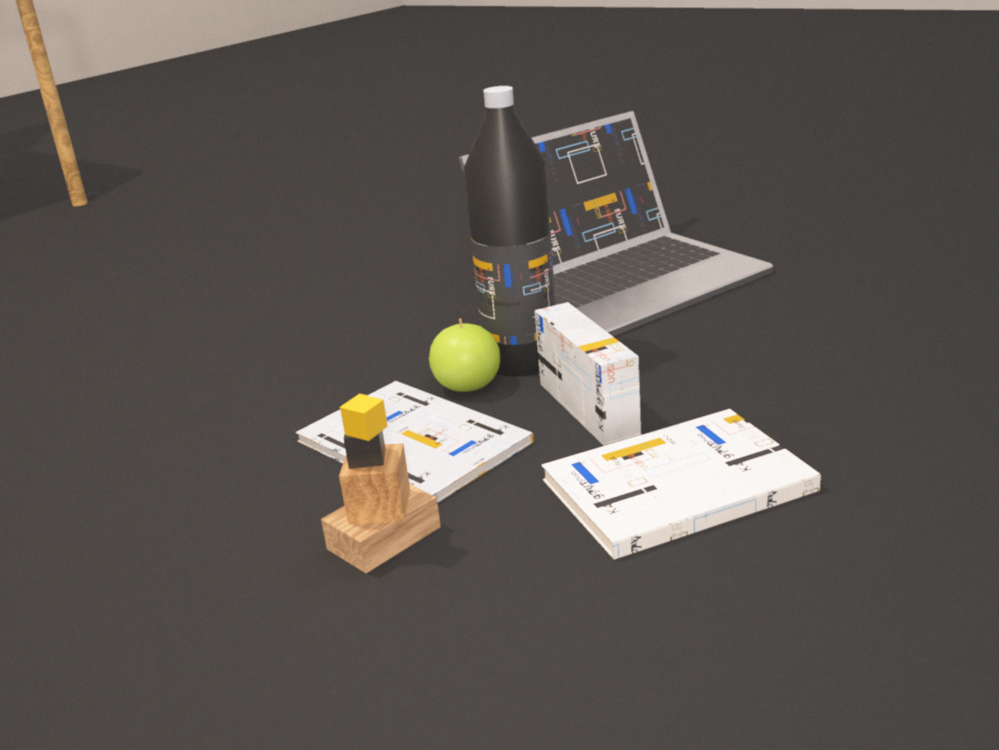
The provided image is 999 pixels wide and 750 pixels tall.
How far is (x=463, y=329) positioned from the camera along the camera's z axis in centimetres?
113.0

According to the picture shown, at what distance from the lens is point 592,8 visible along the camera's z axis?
3833mm

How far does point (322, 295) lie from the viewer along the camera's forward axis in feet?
4.790

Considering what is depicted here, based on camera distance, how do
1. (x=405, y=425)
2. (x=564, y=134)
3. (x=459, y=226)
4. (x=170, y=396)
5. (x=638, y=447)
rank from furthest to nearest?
(x=459, y=226), (x=564, y=134), (x=170, y=396), (x=405, y=425), (x=638, y=447)

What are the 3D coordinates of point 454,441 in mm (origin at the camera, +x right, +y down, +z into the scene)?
(-44, 66, 1036)

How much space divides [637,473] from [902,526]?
22.6cm

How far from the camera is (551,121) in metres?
2.284

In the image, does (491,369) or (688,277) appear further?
(688,277)

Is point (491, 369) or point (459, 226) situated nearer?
point (491, 369)

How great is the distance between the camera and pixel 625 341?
123.7cm

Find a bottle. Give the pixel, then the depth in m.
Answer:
(509, 232), 1.102 m

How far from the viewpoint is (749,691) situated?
71.5 centimetres

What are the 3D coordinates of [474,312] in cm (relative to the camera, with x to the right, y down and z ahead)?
(-3.3, -8.1, 135.5)

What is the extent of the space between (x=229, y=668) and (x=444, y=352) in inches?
17.30

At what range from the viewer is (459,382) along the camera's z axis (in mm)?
1123

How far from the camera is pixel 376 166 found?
6.793 feet

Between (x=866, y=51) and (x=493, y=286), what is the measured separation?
1946mm

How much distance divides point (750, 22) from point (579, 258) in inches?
84.04
